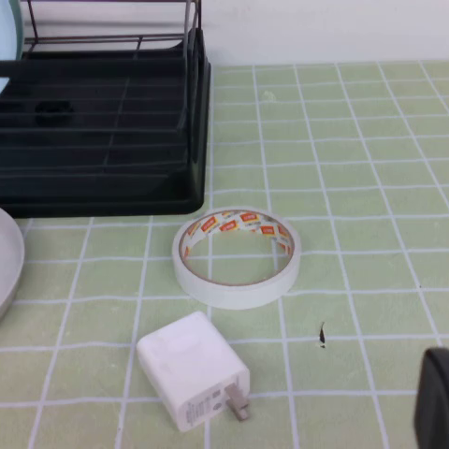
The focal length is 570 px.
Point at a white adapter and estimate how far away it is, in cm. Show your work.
Pixel: (194, 369)
Opposite edges: (168, 325), (221, 411)
Size in the image = sqrt((221 - 168)^2 + (411 - 325)^2) = 101 px
Real size ≈ 6.1 cm
Distance = focal length * real size / size in the image = 570 * 6.1 / 101 = 34.4 cm
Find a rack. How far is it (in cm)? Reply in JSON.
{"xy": [92, 131], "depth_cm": 54.1}
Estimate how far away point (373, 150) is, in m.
0.58
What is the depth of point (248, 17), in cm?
70.5
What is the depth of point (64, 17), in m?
0.71
